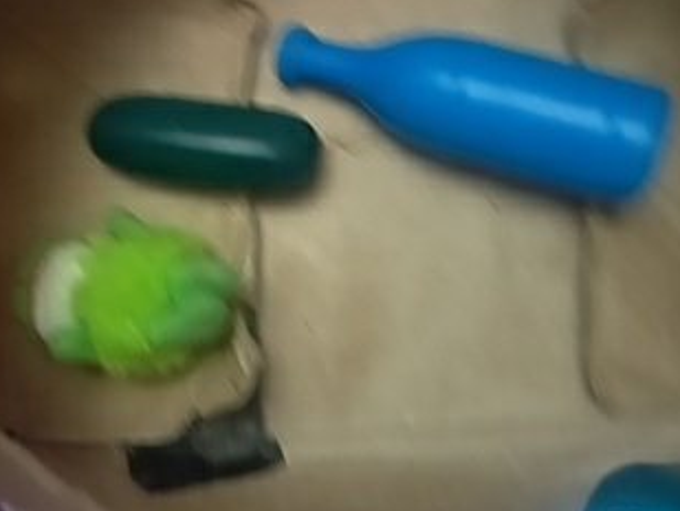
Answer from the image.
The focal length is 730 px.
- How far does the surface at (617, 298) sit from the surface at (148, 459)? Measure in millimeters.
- 150 millimeters
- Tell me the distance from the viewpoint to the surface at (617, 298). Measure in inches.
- 8.7 inches
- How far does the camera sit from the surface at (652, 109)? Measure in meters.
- 0.192 meters
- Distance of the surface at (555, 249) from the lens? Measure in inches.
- 8.9 inches
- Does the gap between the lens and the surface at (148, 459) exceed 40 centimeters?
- Nope
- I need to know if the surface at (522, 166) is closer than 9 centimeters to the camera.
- Nope
